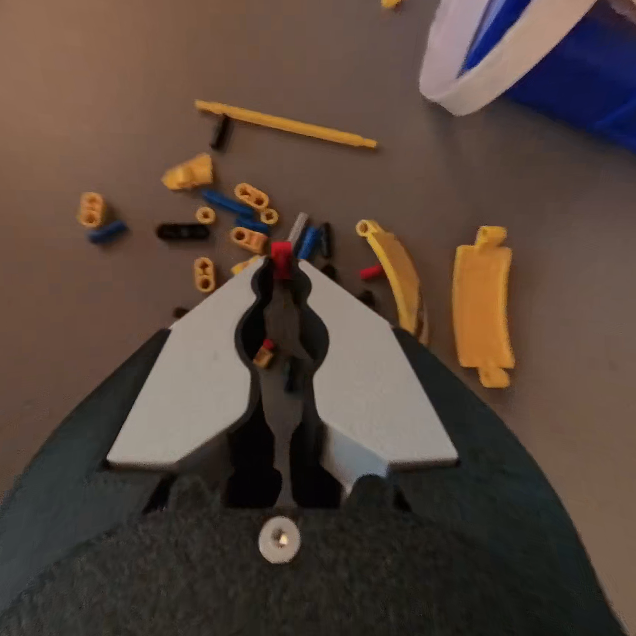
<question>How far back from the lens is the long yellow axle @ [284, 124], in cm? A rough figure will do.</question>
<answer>Roughly 16 cm</answer>
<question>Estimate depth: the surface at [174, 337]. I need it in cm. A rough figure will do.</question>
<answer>Roughly 9 cm</answer>
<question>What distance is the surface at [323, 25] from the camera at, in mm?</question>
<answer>Roughly 168 mm</answer>
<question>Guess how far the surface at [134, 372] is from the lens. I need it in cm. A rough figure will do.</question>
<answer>Roughly 8 cm</answer>
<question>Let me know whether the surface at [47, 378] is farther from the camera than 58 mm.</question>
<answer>Yes</answer>
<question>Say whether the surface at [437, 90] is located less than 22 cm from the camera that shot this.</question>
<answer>Yes</answer>
